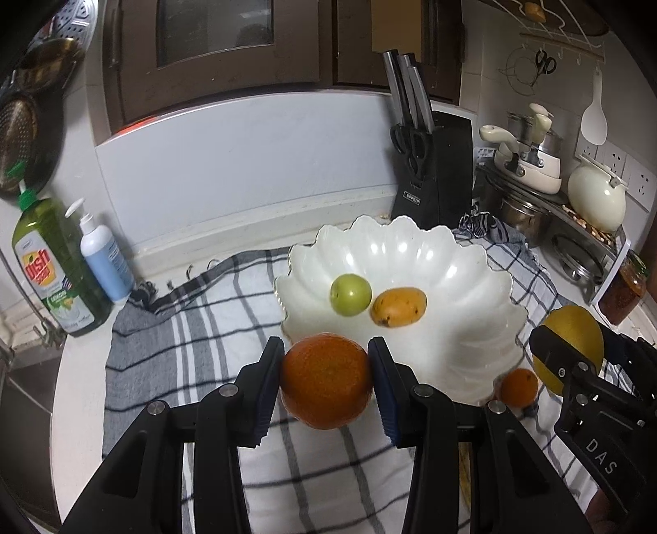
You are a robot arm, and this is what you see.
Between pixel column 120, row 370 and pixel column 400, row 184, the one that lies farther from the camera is pixel column 400, row 184.
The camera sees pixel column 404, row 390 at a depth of 3.0 inches.
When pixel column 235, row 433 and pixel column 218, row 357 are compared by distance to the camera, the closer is pixel column 235, row 433.
